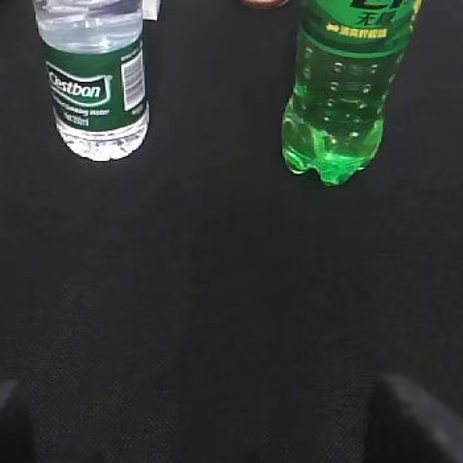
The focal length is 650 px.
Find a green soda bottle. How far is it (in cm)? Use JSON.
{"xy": [347, 87], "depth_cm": 27.5}
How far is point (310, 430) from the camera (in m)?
0.250
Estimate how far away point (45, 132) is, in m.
0.358
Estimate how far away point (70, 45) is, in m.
0.284
